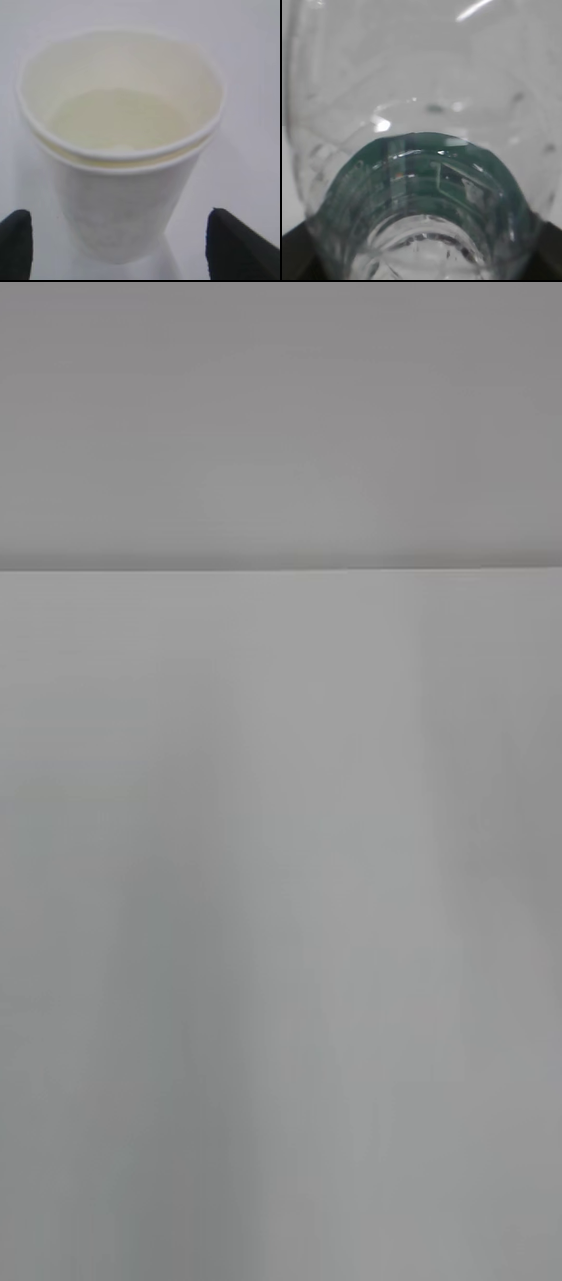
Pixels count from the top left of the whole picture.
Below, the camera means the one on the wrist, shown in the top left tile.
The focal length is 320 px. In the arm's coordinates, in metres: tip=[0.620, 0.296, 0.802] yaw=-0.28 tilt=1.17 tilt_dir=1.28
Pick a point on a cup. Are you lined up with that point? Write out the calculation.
Cup: pixel (119, 141)
Spot straight below the gripper: (120, 233)
Offset right in the image ≈ -0.001 m
Offset up in the image ≈ 0.060 m
Image right, in the arm's axes = (cos(yaw), sin(yaw)) = (cos(-0.28), sin(-0.28)) = (0.961, -0.276)
Image up, in the arm's axes = (-sin(yaw), cos(yaw)) = (0.276, 0.961)
Move = offset right × image right + offset up × image up = -0.001 × (0.961, -0.276) + 0.060 × (0.276, 0.961) = (0.016, 0.058) m
Target = tip + move = (0.620, 0.296) + (0.016, 0.058) = (0.636, 0.354) m
Length of the move = √(0.016² + 0.058²) = 0.060 m
Lined up (within 0.02 m)? 0.060 ≥ 0.02, so no
